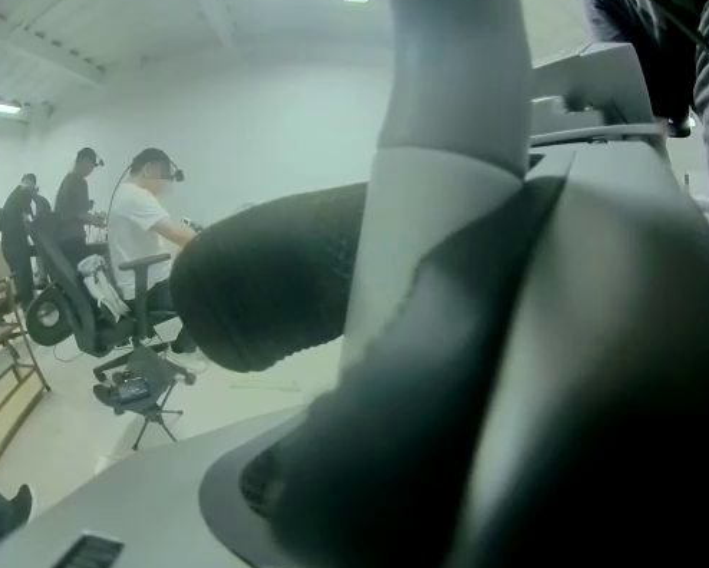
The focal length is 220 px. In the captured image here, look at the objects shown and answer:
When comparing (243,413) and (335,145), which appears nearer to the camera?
(243,413)

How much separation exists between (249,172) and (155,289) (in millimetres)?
1372

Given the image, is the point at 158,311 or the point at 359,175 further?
the point at 359,175

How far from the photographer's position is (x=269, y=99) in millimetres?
1571

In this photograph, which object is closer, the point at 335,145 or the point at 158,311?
the point at 158,311

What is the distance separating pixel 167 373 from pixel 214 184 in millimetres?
1795

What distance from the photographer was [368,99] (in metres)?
1.715

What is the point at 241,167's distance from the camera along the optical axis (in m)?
1.709

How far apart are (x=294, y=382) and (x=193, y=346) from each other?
62.3 centimetres

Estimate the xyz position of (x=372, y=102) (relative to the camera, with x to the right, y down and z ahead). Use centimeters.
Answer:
(18.5, -173.9, 172.7)

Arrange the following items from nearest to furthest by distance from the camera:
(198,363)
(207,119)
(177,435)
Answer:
(177,435) < (198,363) < (207,119)

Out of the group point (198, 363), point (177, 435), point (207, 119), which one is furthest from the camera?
point (207, 119)

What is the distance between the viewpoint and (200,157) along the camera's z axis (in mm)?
1602

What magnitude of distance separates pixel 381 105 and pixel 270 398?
2541 mm

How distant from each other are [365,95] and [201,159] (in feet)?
5.447

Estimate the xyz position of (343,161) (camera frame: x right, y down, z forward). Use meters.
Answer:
(-0.093, -1.135, 1.849)

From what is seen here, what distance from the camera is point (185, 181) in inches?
64.30

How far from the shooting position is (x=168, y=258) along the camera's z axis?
0.811 m

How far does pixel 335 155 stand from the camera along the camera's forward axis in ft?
5.982

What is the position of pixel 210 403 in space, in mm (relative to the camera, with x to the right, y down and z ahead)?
(-731, 608, 879)

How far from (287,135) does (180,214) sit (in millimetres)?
1280

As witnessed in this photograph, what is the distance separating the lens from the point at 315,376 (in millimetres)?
1222

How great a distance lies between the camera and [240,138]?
163.0 centimetres
